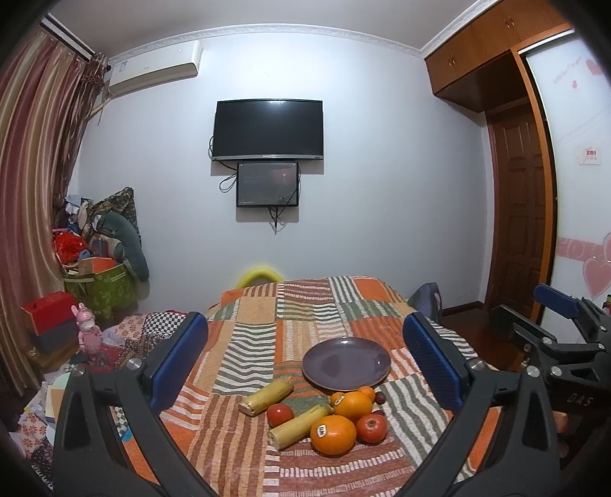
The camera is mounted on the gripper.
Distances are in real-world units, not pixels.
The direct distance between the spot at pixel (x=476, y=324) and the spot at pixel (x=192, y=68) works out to three hundred twelve centimetres.
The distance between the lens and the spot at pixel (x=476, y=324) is one hundred sixty-two centimetres.
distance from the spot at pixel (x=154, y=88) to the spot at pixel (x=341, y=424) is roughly two hundred seventeen centimetres
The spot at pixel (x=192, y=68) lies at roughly one hundred nineteen centimetres from the camera.
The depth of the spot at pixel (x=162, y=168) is one hundred thirty-five centimetres.
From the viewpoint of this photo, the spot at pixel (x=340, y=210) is one hundred fifty-seven centimetres away.
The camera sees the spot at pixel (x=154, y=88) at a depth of one hundred twenty-three centimetres.
